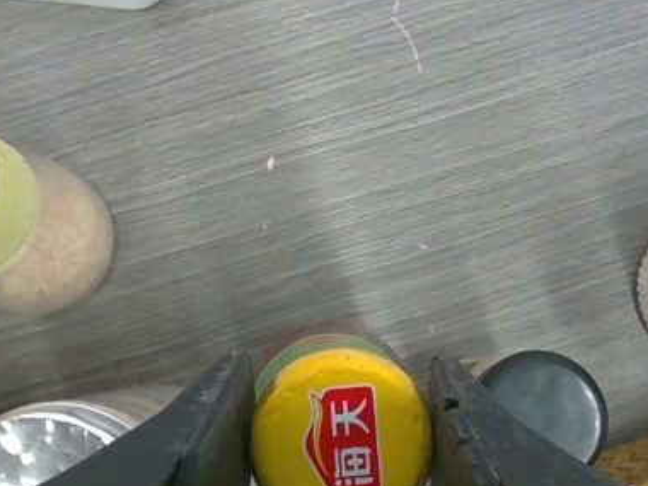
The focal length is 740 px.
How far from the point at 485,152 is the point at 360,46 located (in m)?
0.074

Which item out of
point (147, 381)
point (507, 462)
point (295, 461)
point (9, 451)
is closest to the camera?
point (507, 462)

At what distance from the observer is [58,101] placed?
33.2 cm

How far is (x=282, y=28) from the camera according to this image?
1.113 feet

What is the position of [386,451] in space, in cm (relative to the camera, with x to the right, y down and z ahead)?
(1.1, 3.6, 12.5)

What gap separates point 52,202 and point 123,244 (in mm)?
64

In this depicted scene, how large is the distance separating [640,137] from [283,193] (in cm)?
16.4

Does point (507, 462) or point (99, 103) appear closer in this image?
point (507, 462)

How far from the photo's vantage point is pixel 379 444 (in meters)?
0.125

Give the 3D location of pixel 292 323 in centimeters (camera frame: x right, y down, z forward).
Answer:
(-1.3, 3.5, 31.7)

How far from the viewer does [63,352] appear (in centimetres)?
31.3

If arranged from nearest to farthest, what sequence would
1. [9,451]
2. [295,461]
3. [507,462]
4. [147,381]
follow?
[507,462]
[295,461]
[9,451]
[147,381]

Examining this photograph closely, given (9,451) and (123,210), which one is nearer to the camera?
(9,451)

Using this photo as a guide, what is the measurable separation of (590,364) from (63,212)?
22.5 cm

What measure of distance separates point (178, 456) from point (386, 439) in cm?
4.5

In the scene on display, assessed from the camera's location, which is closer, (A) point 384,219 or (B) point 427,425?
(B) point 427,425

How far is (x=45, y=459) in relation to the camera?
162mm

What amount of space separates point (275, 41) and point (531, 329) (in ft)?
0.564

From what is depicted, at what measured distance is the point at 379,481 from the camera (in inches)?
4.89

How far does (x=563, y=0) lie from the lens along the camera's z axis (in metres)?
0.344

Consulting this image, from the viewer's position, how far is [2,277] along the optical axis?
25.2 centimetres

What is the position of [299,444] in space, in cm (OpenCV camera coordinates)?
(-0.4, 3.5, 12.5)

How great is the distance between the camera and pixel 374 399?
0.126m
